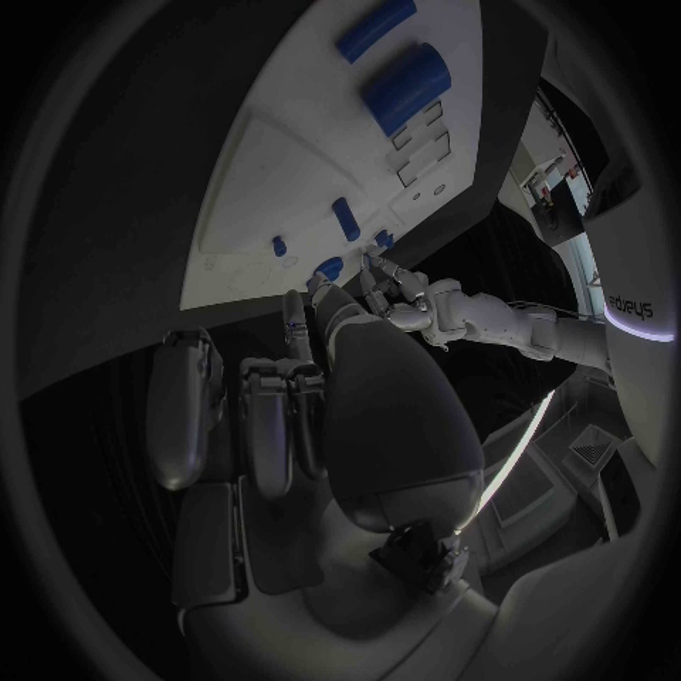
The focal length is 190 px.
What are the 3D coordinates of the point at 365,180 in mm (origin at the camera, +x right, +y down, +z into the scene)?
(33, -142, 183)

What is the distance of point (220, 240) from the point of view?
0.444ft

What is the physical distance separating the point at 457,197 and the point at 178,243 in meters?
0.487

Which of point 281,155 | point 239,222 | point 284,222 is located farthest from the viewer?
point 284,222

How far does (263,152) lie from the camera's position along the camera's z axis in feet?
0.310

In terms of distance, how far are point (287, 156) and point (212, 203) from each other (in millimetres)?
61

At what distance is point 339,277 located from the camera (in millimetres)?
424

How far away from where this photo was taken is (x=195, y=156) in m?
0.081

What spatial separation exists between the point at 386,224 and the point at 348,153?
0.557ft

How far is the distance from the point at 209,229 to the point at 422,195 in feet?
0.940

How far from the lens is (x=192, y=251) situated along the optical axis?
0.458 feet

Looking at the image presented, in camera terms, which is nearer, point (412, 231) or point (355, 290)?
point (412, 231)

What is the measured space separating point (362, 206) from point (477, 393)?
1261 mm

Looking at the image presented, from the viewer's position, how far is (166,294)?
16.3cm

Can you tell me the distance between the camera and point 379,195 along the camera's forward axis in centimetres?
21.7

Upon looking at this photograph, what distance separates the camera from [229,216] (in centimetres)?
12.1

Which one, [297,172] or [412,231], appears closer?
[297,172]

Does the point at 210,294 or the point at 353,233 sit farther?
the point at 210,294

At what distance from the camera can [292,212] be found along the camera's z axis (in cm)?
15.9

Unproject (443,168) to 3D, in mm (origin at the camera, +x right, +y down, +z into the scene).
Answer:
(148, -190, 198)

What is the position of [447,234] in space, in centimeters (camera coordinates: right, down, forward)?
(39.4, -29.6, 56.6)

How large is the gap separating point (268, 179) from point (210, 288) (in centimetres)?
14.3

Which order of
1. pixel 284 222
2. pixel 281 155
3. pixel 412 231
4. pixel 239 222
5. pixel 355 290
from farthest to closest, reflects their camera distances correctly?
pixel 355 290 > pixel 412 231 > pixel 284 222 > pixel 239 222 > pixel 281 155
